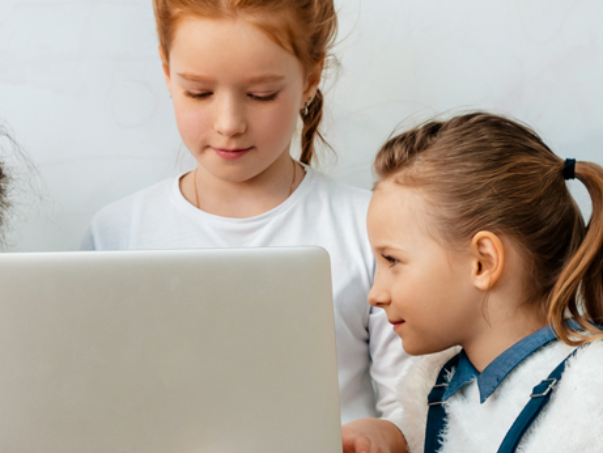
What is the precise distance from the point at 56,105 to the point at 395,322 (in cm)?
72

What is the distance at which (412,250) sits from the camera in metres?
1.34

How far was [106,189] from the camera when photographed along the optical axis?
1867 mm

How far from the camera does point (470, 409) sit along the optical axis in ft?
4.35

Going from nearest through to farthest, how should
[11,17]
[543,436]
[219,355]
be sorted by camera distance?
[219,355] < [543,436] < [11,17]

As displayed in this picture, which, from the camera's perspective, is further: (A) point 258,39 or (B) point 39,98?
(B) point 39,98

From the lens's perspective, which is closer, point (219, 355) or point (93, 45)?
point (219, 355)

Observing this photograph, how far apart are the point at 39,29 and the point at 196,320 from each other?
0.97 metres

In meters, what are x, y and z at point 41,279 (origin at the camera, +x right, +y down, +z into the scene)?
(-0.21, 0.04, 0.97)

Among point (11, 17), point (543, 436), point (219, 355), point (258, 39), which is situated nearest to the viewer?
point (219, 355)

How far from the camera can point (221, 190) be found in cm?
164

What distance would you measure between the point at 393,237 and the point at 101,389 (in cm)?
45

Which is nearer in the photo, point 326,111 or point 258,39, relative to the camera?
point 258,39

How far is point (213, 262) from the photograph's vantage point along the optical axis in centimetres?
98

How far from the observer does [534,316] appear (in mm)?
1346

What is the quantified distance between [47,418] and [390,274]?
1.55ft

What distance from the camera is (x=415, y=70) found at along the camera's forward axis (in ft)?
6.50

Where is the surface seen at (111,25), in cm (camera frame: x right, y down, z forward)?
(-29, -31, 187)

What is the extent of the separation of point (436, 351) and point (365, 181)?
0.65 m

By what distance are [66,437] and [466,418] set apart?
1.55ft

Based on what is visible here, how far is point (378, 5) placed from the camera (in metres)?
1.97

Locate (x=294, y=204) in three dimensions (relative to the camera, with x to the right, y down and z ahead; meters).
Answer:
(-0.01, -0.03, 1.63)

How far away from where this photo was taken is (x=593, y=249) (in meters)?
1.34
